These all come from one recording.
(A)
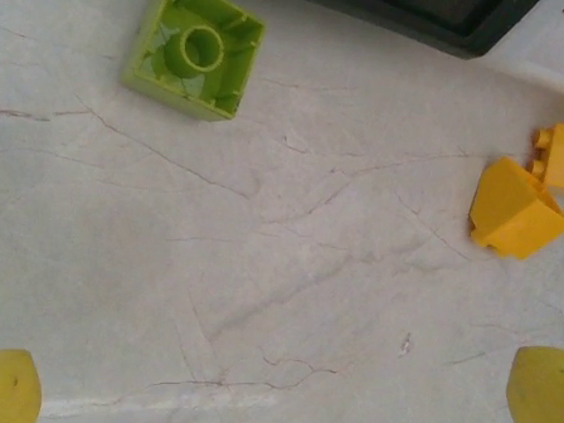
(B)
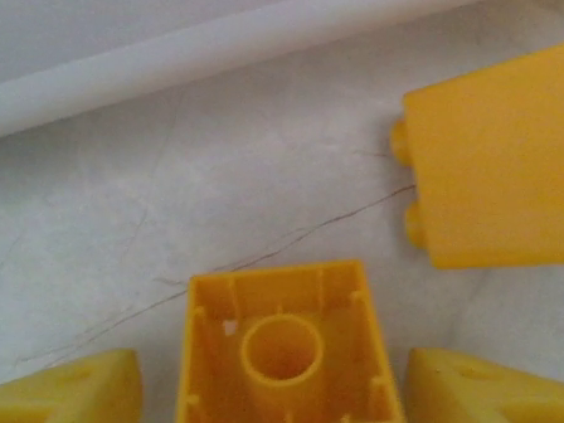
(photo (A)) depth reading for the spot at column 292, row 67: 17.9 cm
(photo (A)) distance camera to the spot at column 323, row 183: 19.1 cm
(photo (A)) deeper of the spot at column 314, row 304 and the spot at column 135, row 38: the spot at column 314, row 304
